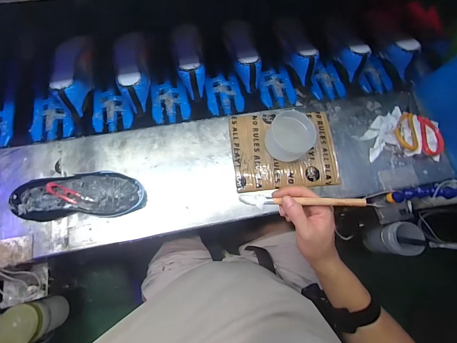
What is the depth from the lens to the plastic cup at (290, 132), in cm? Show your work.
Edge pixels: (264, 136), (317, 136)
Physical span parallel to the image plane ~ 11.3 cm
Span in pixels = 317 - 264 = 53 px
Focal length ~ 260 px
Depth = focal length * physical span / span in pixels = 260 * 11.3 / 53 = 55.4 cm
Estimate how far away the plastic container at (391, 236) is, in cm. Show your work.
Edge pixels: (362, 238), (426, 238)
Physical span parallel to the image plane ~ 15.6 cm
Span in pixels = 426 - 362 = 64 px
Depth = focal length * physical span / span in pixels = 260 * 15.6 / 64 = 63.4 cm
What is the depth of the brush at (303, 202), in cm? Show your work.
Edge pixels: (240, 201), (386, 203)
Physical span parallel to the image plane ~ 21.9 cm
Span in pixels = sqrt((386 - 240)**2 + (203 - 201)**2) = 146 px
Depth = focal length * physical span / span in pixels = 260 * 21.9 / 146 = 39.0 cm
